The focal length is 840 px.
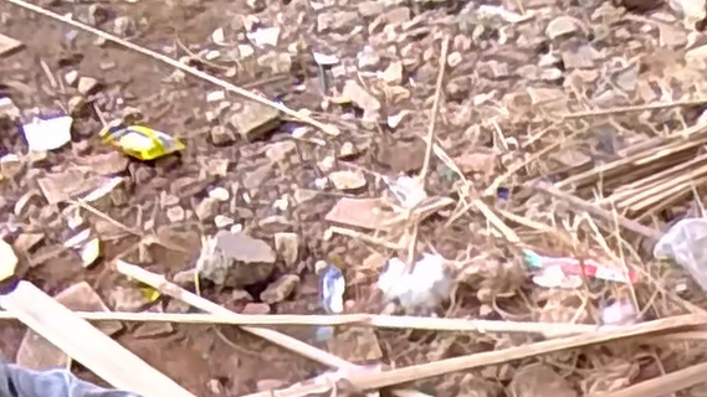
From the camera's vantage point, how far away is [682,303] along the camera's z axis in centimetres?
106.2

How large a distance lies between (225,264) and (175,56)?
0.641 meters

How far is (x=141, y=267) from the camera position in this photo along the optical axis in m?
1.166

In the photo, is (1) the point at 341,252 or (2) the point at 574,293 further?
(1) the point at 341,252

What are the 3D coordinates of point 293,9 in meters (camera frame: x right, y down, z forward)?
(-0.120, -0.383, 1.726)

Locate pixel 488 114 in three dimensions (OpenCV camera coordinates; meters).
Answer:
(0.229, -0.141, 1.412)

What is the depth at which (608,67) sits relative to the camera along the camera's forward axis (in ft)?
5.170

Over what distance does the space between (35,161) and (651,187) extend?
96.6 centimetres

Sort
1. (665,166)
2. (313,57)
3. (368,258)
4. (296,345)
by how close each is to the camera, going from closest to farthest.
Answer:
(296,345) → (368,258) → (665,166) → (313,57)

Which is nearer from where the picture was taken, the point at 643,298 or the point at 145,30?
the point at 643,298

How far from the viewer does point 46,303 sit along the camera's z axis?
63.1 cm

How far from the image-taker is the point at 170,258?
117.1 centimetres

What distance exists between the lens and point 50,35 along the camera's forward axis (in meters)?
1.701

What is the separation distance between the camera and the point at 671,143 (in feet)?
4.348

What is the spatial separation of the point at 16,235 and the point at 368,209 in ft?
1.661

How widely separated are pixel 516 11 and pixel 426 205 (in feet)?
2.310

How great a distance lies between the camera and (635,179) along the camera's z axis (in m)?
1.273

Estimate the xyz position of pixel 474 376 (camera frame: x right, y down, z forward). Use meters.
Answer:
(0.146, 0.215, 0.998)

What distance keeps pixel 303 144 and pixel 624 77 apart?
24.79 inches

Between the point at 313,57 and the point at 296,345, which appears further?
the point at 313,57

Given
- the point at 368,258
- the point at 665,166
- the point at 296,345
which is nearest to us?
the point at 296,345

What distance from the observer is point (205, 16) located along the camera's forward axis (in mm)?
1754

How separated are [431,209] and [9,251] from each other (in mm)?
599
